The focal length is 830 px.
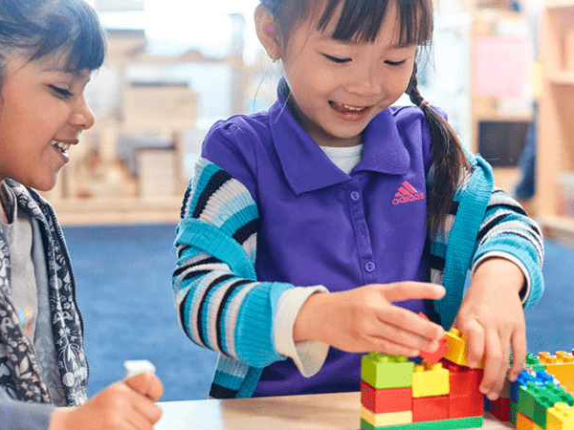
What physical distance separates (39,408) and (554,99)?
307 cm

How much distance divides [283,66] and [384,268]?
0.25 meters

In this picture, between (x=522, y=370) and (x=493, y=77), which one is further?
(x=493, y=77)

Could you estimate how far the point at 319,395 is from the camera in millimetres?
729

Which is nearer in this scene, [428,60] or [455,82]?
[428,60]

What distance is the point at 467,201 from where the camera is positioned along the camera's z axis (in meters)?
0.90

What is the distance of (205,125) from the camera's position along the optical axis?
13.6 ft

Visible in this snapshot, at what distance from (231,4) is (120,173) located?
1.03 m

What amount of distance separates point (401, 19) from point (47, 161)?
1.21 feet

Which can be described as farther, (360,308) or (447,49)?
(447,49)

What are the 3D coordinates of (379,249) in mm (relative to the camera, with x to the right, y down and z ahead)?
(101, 38, 904)

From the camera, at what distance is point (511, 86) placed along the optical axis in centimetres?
364

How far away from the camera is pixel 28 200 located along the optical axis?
86 cm

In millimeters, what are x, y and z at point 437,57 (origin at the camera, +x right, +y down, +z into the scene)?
(707, -738, 3880)

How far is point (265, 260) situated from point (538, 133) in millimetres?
2699

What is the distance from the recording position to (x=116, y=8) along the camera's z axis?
12.6 feet

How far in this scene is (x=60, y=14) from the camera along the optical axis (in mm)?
790

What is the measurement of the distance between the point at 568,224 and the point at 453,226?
2531 mm

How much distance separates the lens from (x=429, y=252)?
0.95m

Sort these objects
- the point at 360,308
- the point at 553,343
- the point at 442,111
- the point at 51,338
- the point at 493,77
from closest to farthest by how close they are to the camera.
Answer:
the point at 360,308 → the point at 51,338 → the point at 442,111 → the point at 553,343 → the point at 493,77

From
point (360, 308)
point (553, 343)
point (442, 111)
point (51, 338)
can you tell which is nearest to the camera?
point (360, 308)

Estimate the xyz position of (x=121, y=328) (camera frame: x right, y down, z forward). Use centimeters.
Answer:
(-45, 31, 225)

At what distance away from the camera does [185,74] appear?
4.76 metres
